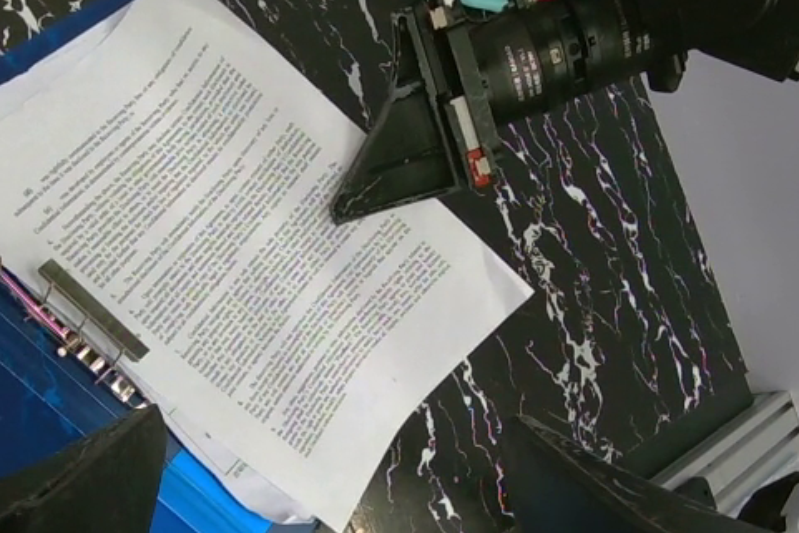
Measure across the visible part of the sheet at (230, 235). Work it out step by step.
Real size ≈ 30.1 cm
Edges: (53, 84), (421, 397)
Size in the image = √((421 − 53)² + (397 − 84)²) = 483 px
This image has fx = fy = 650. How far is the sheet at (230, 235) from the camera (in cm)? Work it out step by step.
Distance = focal length × real size / size in the image = 650 × 30.1 / 483 = 40.5 cm
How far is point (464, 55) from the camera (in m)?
0.329
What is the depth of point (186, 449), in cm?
36.7
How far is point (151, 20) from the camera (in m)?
0.405
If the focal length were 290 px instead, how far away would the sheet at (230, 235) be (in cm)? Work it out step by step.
Distance = focal length × real size / size in the image = 290 × 30.1 / 483 = 18.1 cm
